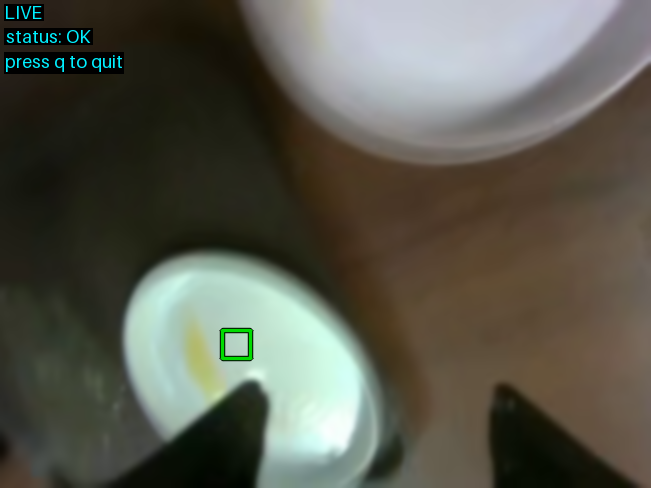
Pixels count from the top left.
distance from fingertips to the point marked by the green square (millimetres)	230
